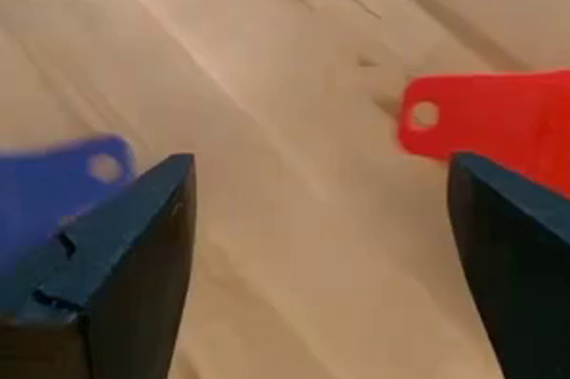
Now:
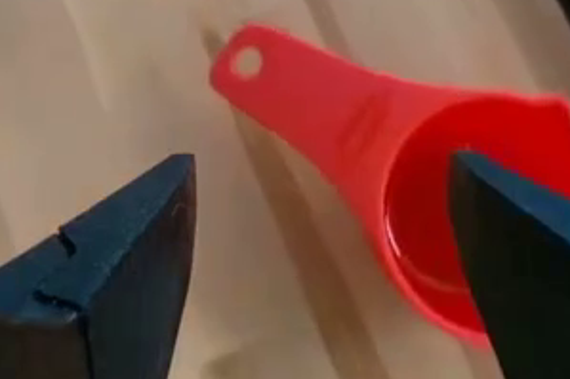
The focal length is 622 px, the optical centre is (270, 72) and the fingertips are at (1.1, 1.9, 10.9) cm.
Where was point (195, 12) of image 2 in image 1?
[362, 87]
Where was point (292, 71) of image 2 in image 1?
[466, 105]
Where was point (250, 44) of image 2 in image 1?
[418, 99]
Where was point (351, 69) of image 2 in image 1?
[521, 79]
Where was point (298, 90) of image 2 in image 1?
[478, 119]
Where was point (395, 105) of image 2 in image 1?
out of view
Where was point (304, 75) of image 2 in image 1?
[478, 104]
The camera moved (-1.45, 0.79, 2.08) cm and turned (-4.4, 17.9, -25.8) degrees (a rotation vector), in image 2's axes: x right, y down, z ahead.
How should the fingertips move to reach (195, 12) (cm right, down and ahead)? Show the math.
Same point in image 1: (362, 87)
Lens distortion: small
Without the rotation = (362, 87) rotated by (4.4, -17.9, 25.8) degrees = (167, 36)
Disparity in x = 167 - 195 = -28 px
Pixels from centre = 167 - 270 = -103 px
Depth = (focal length × move right - pixels from centre × move ahead) / disparity = (622 × (-1.45) - (-103) × 2.08) / (-28) = (-901.9 - (-214.24)) / (-28) = -687.66 / (-28) = 24.6 cm
Right of the camera = (x - centre x) × depth / focal length = (195 - 270) × 24.6 / 622 = -3.0 cm
Down from the camera = (y - centre y) × depth / focal length = (12 - 72) × 24.6 / 622 = -2.4 cm
Offset = (right, down, depth) - fingertips = (-3.0, -2.4, 24.6) - (1.1, 1.9, 10.9) = (-4.1, -4.3, 13.7) cm
Would the fingertips close on that exact spot? no
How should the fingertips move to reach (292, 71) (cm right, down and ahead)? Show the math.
Same point in image 1: (466, 105)
Lens distortion: small
Without the rotation = (466, 105) rotated by (4.4, -17.9, 25.8) degrees = (250, 94)
Disparity in x = 250 - 292 = -42 px
Pixels from centre = 250 - 270 = -20 px
Depth = (focal length × move right - pixels from centre × move ahead) / disparity = (622 × (-1.45) - (-20) × 2.08) / (-42) = (-901.9 - (-41.6)) / (-42) = -860.3 / (-42) = 20.5 cm
Right of the camera = (x - centre x) × depth / focal length = (292 - 270) × 20.5 / 622 = 0.7 cm
Down from the camera = (y - centre y) × depth / focal length = (71 - 72) × 20.5 / 622 = 0.0 cm
Offset = (right, down, depth) - fingertips = (0.7, 0.0, 20.5) - (1.1, 1.9, 10.9) = (-0.4, -1.9, 9.6) cm
Would the fingertips close on that exact spot? no
